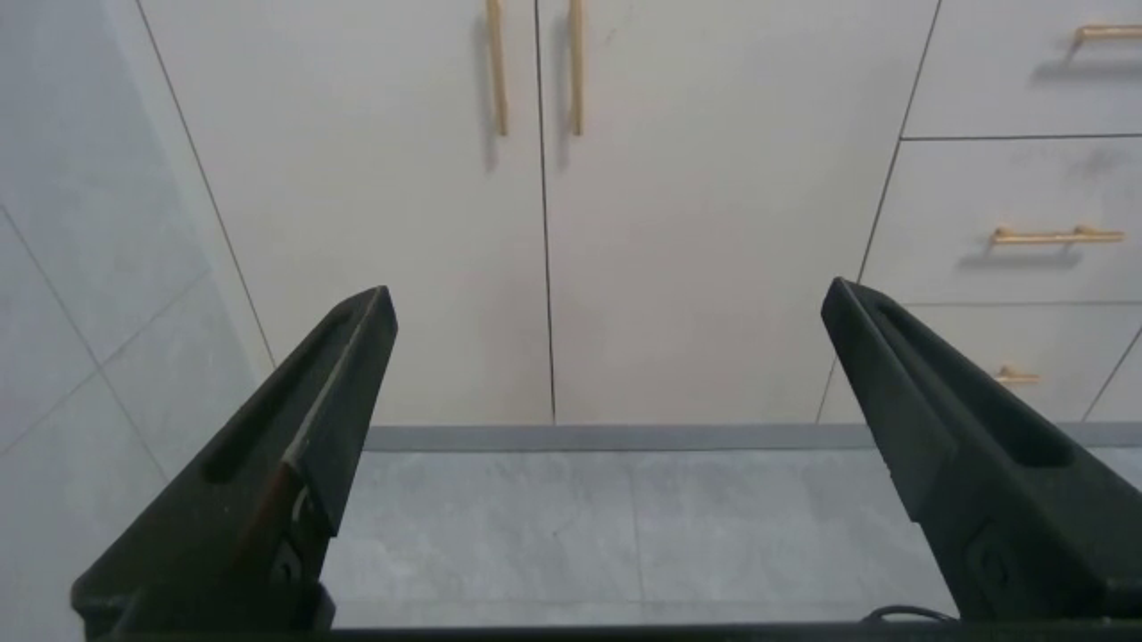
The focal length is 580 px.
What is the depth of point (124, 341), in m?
0.590
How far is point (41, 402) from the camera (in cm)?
50.2
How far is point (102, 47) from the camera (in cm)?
56.0
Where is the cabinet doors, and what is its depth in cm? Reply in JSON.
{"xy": [714, 214], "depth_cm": 69.7}
